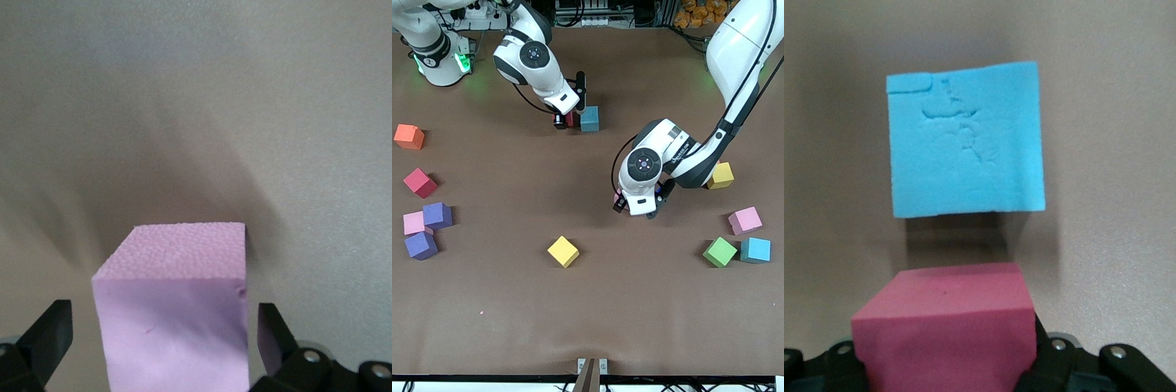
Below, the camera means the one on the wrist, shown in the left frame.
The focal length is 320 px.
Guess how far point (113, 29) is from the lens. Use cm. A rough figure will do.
15
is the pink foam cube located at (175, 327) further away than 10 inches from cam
No.
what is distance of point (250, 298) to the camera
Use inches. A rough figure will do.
7
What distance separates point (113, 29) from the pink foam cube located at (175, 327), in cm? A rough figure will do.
14
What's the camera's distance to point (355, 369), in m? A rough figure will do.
0.18
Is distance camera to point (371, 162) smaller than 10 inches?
Yes.
